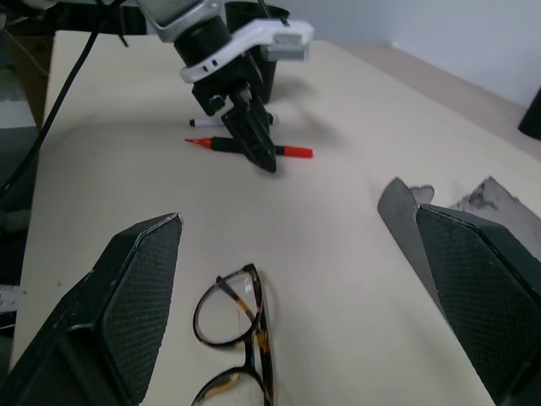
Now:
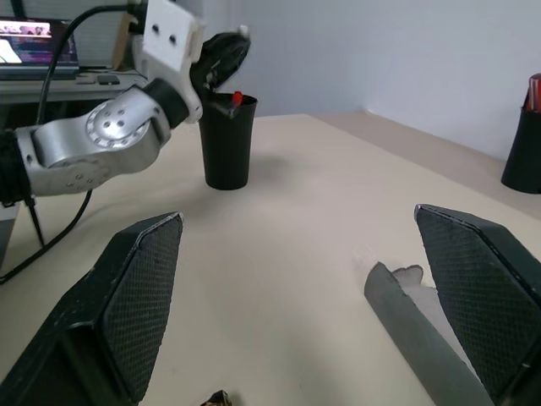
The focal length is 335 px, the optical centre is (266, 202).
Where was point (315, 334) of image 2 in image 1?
[332, 236]
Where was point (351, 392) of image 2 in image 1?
[360, 281]
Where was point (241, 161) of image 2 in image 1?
[267, 80]
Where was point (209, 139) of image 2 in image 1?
hidden
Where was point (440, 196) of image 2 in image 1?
[456, 135]
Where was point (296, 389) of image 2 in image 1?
[314, 274]
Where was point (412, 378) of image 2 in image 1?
[414, 276]
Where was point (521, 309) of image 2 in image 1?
on the gripper
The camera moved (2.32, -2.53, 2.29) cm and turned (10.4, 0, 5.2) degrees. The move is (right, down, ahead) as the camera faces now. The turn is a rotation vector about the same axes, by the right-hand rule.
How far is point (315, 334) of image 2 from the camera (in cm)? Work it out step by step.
Match in image 1: (332, 236)
Lens distortion: small
Without the rotation = (332, 236) rotated by (-10.4, 0, -5.2) degrees = (340, 293)
Disparity in y = 293 − 334 = -41 px
Pixels from centre = 293 − 202 = 91 px
Depth = (focal length × move down − pixels from centre × move ahead) ÷ disparity = (335 × (-2.53) − 91 × 2.29) ÷ (-41) = (-847.55 − 208.39) ÷ (-41) = -1055.94 ÷ (-41) = 25.8 cm
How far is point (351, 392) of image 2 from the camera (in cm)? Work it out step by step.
Match in image 1: (360, 281)
Lens distortion: small
Without the rotation = (360, 281) rotated by (-10.4, 0, -5.2) degrees = (376, 339)
Disparity in y = 339 − 392 = -53 px
Pixels from centre = 339 − 202 = 137 px
Depth = (focal length × move down − pixels from centre × move ahead) ÷ disparity = (335 × (-2.53) − 137 × 2.29) ÷ (-53) = (-847.55 − 313.73) ÷ (-53) = -1161.28 ÷ (-53) = 21.9 cm
